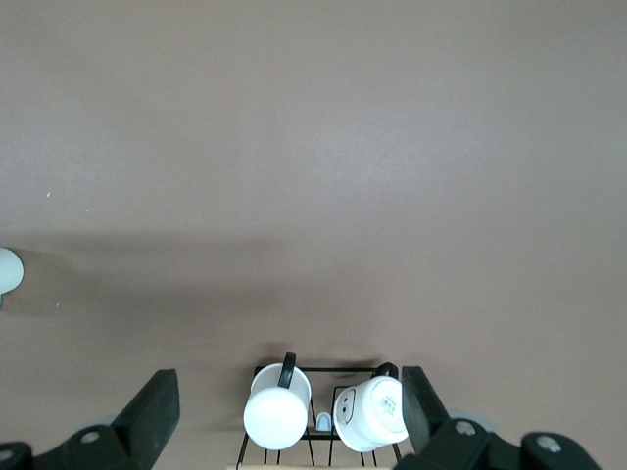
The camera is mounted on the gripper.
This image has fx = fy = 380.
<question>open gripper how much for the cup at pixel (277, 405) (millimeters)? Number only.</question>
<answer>82</answer>
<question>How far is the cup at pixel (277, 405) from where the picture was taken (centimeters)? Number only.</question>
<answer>51</answer>
